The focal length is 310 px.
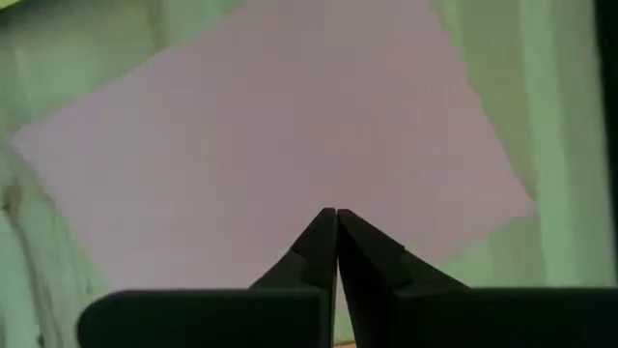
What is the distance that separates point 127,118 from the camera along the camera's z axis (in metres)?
0.218

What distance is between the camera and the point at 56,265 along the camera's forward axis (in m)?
0.227

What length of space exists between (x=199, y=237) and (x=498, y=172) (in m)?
0.223

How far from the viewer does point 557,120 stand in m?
0.225

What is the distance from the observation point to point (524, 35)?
0.218 m

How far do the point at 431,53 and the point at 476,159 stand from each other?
0.269 ft

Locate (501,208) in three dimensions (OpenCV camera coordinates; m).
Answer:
(0.143, 0.025, 0.229)

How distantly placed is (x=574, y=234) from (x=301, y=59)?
0.241 m

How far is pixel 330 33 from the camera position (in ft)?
0.709

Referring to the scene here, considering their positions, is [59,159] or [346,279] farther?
[59,159]

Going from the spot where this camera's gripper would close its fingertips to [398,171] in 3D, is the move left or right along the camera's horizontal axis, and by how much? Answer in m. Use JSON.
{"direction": "right", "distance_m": 0.054}

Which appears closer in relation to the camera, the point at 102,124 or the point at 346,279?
the point at 346,279

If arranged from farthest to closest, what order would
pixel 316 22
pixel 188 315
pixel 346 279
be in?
pixel 316 22
pixel 346 279
pixel 188 315

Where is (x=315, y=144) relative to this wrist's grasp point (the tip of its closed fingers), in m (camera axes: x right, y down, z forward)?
(-0.006, -0.040, 0.113)

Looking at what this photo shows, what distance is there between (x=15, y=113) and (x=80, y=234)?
95mm

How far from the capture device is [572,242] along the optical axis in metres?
0.234

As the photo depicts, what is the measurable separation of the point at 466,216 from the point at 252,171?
159 mm

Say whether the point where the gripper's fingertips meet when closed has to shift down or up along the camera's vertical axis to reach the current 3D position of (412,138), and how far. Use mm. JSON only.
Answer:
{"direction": "up", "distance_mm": 44}

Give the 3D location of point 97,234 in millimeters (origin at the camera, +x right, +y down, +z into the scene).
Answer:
(-153, 43, 225)

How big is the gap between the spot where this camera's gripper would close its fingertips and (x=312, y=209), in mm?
117

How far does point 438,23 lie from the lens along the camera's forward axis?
21.7 centimetres

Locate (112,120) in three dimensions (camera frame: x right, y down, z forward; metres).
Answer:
(-0.138, -0.038, 0.218)

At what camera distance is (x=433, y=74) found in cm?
22.0

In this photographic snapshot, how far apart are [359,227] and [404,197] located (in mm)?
148

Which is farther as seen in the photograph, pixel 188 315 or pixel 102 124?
pixel 102 124

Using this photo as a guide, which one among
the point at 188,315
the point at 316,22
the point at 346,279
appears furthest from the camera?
the point at 316,22

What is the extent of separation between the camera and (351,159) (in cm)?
22.3
